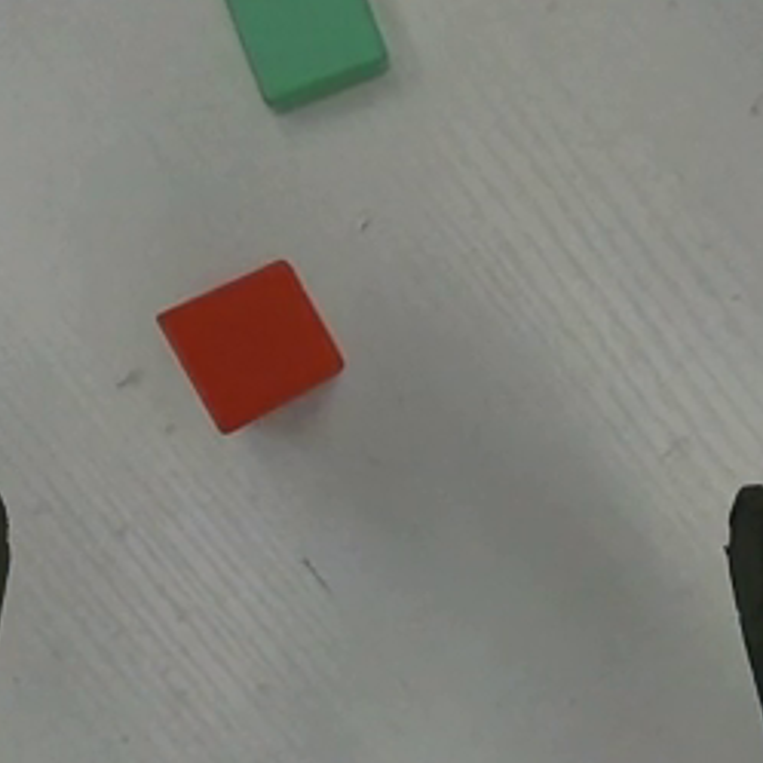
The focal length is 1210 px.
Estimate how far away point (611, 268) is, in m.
0.272
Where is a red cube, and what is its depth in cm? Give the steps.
Position in the image: (249, 344)
Opposite edges: (221, 286), (284, 402)
Apparent size = sqrt((284 - 221)^2 + (402 - 286)^2) = 132 px
Real size: about 2.9 cm
Distance from the camera = focal length * real size / apparent size = 1210 * 2.9 / 132 = 26.6 cm
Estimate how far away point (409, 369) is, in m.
0.275
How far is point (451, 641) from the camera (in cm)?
27.5
